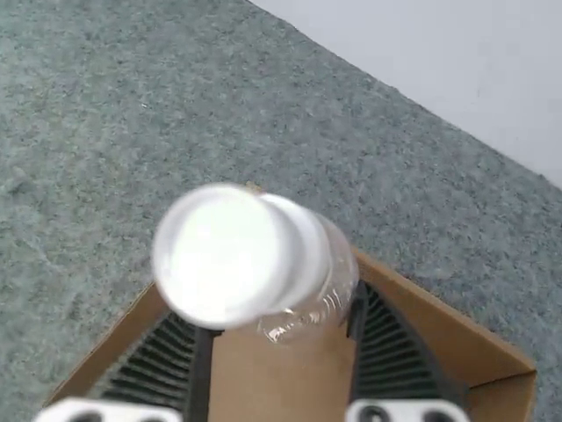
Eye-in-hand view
Q: So how far away from us is the surface at <240, 219> in this picture? [cm]
A: 7.9 cm
Q: How much distance separates the camera from the surface at <85, 45>? [cm]
A: 36.2 cm
Q: What is the distance between the camera and the surface at <534, 251>? [cm]
A: 31.8 cm
Q: Tell me whether the surface at <54, 135> is closer to the camera than the surface at <241, 106>.
A: yes
Q: Quick one: depth of the surface at <479, 175>? [cm]
A: 34.9 cm
